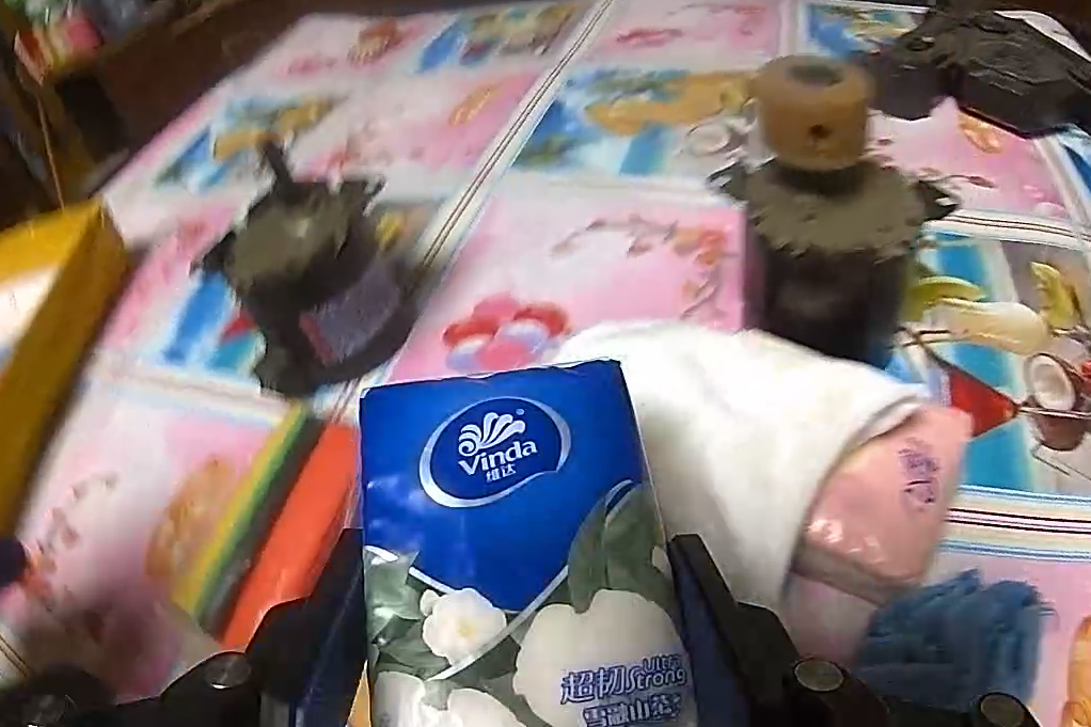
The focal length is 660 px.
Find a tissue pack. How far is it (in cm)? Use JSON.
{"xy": [528, 654], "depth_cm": 9.4}
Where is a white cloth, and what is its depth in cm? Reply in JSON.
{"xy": [748, 419], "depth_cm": 15.1}
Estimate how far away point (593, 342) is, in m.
0.182
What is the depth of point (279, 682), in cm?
7.4
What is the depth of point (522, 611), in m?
0.098
